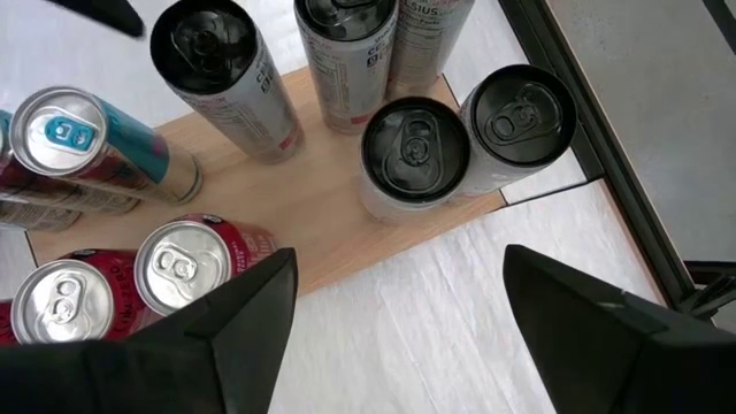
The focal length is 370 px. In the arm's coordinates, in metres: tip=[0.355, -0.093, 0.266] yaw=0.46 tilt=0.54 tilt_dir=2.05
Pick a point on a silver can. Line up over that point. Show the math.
Silver can: at (346, 27)
Going straight down, the gripper lands at: (381, 273)
Offset right in the image ~ -0.021 m
Offset up in the image ~ 0.126 m
Image right, in the arm's axes = (cos(yaw), sin(yaw)) = (cos(0.46), sin(0.46)) = (0.896, 0.444)
Image up, in the arm's axes = (-sin(yaw), cos(yaw)) = (-0.444, 0.896)
Move = offset right * image right + offset up * image up = -0.021 * (0.896, 0.444) + 0.126 * (-0.444, 0.896) = (-0.075, 0.104) m
Goal = tip + move = (0.355, -0.093) + (-0.075, 0.104) = (0.280, 0.011) m
Distance to move = sqrt((-0.075)**2 + 0.104**2) = 0.128 m
Already lined up (within 0.02 m)? 0.128 >= 0.02, so no
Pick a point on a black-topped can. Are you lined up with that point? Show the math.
Black-topped can: at (518, 110)
Going straight down, the gripper lands at: (381, 273)
Offset right in the image ~ 0.065 m
Offset up in the image ~ 0.078 m
Image right, in the arm's axes = (cos(yaw), sin(yaw)) = (cos(0.46), sin(0.46)) = (0.896, 0.444)
Image up, in the arm's axes = (-sin(yaw), cos(yaw)) = (-0.444, 0.896)
Move = offset right * image right + offset up * image up = 0.065 * (0.896, 0.444) + 0.078 * (-0.444, 0.896) = (0.024, 0.099) m
Goal = tip + move = (0.355, -0.093) + (0.024, 0.099) = (0.379, 0.006) m
Distance to move = sqrt(0.024**2 + 0.099**2) = 0.102 m
Lined up (within 0.02 m)? 0.102 >= 0.02, so no
